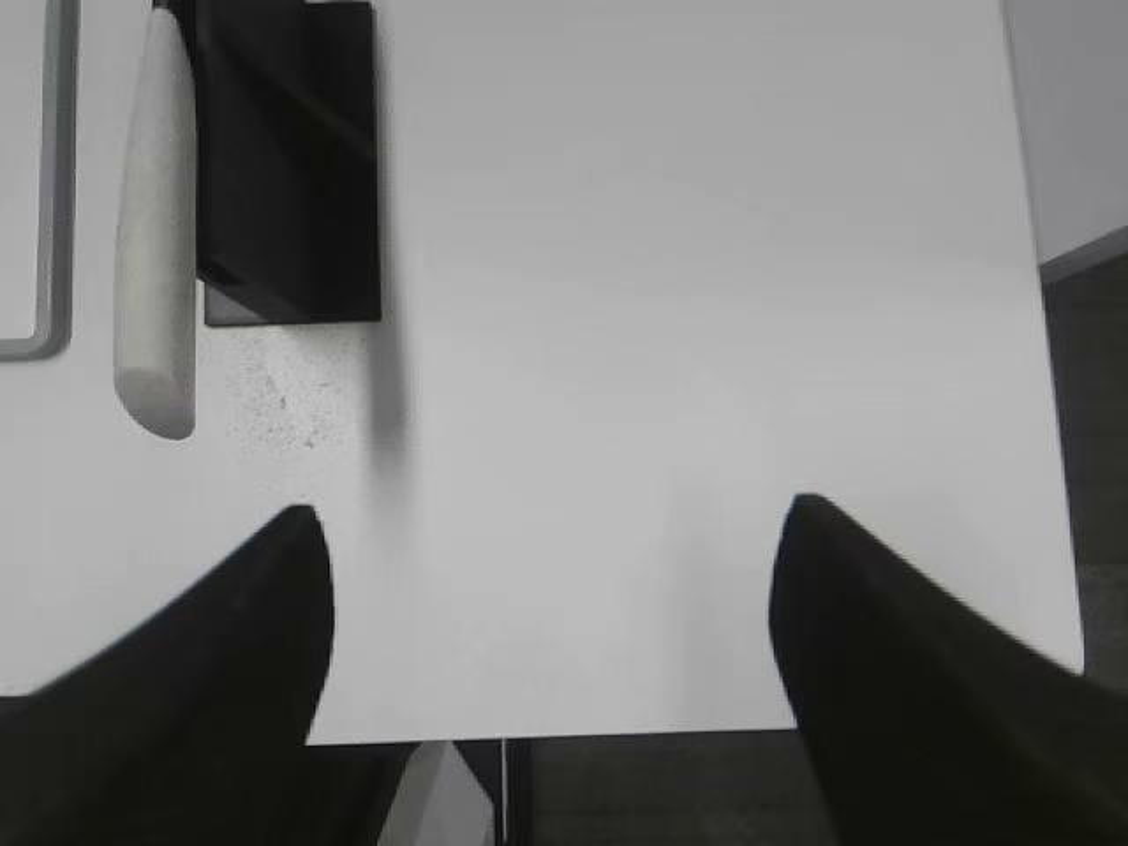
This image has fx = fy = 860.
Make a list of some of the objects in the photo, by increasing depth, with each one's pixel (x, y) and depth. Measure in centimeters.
- white cylindrical object: [155, 259], 25.0 cm
- gray tray: [51, 332], 38.6 cm

